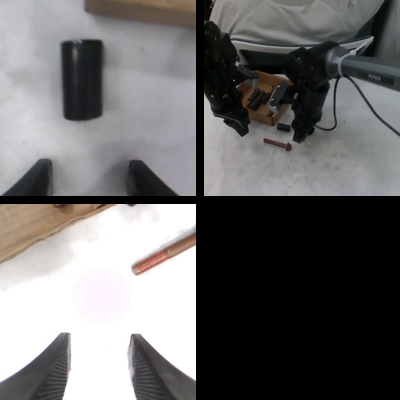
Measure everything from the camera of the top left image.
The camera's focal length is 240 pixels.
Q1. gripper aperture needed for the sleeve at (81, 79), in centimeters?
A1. The sleeve at (81, 79): about 1.7 centimeters.

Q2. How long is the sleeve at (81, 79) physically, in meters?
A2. That's around 0.033 meters.

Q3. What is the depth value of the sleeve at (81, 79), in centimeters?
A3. Depth: 10.2 centimeters.

